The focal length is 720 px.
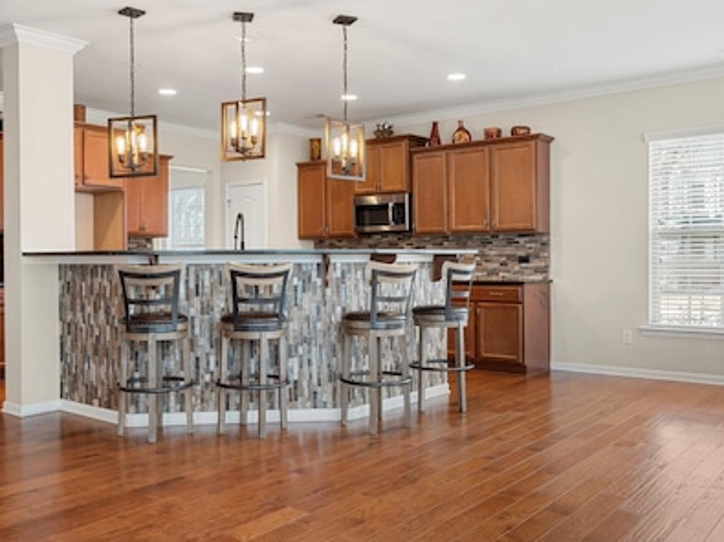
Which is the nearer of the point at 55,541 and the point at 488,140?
the point at 55,541

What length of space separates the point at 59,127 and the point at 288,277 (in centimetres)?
221

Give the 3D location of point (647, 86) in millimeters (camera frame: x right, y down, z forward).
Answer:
(2629, -1698, 6751)

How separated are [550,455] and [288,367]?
1.72 metres

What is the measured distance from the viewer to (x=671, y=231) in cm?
670

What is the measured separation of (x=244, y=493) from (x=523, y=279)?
4699mm

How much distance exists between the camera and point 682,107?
6.59m

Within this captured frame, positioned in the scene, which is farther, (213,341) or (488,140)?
(488,140)

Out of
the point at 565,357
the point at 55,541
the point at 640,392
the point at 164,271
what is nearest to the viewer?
the point at 55,541

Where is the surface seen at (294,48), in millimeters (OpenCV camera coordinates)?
(-528, -1729, 5590)

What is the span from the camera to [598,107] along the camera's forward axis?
707 cm

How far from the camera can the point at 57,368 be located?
525 cm

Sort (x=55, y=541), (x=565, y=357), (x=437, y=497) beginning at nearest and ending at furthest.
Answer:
(x=55, y=541) → (x=437, y=497) → (x=565, y=357)

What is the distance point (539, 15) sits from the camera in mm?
4939

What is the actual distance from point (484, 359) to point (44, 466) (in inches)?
171

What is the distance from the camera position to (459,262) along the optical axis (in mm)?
5179

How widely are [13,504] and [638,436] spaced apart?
3.48 metres

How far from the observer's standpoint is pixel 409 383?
478 cm

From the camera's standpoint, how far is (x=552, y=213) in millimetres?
7361

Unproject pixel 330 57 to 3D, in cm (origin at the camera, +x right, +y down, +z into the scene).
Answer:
(-26, -174, 586)

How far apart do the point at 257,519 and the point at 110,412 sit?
7.19 ft

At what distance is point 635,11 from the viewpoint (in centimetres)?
490

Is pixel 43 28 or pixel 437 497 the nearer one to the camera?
pixel 437 497
